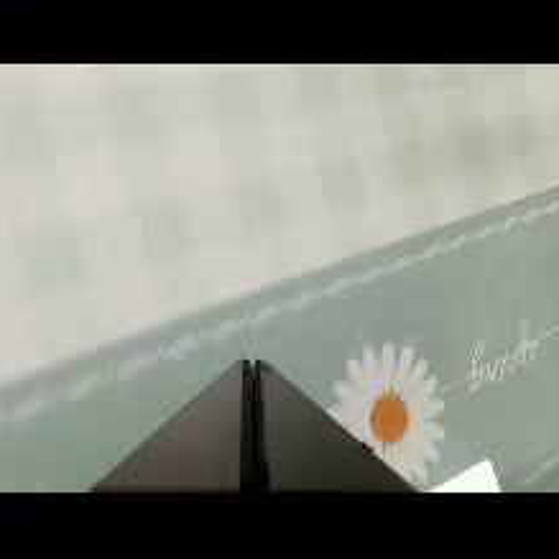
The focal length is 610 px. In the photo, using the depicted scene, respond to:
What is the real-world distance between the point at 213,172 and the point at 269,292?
0.10 meters

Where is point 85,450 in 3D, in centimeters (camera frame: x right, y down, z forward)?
(-12.4, 11.0, 38.8)

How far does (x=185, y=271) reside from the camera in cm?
42.8

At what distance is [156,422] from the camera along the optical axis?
411 mm

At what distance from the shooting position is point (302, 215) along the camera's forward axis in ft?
1.57

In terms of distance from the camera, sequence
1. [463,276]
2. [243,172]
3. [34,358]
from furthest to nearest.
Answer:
[463,276], [243,172], [34,358]

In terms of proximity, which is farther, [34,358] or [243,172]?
[243,172]

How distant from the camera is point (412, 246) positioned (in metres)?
0.53

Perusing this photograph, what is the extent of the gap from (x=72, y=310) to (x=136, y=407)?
77 millimetres

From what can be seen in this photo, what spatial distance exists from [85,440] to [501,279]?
1.303 ft

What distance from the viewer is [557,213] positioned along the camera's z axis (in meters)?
0.63

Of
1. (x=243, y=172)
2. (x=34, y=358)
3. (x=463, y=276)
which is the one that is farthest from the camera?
(x=463, y=276)

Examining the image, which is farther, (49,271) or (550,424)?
(550,424)

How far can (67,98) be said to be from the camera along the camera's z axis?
0.39 meters

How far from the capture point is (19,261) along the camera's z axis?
1.230 ft

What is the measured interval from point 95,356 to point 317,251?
18.8 centimetres

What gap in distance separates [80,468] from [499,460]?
14.56 inches

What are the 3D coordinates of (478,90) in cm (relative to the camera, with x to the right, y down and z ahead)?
(18.7, -17.8, 58.5)

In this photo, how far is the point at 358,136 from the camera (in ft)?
1.68

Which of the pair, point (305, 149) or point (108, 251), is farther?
point (305, 149)

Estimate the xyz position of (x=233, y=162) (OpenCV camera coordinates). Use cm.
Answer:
(-3.4, -8.7, 45.2)

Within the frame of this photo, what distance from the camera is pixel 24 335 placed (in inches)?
14.73

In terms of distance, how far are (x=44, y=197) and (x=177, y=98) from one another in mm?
119
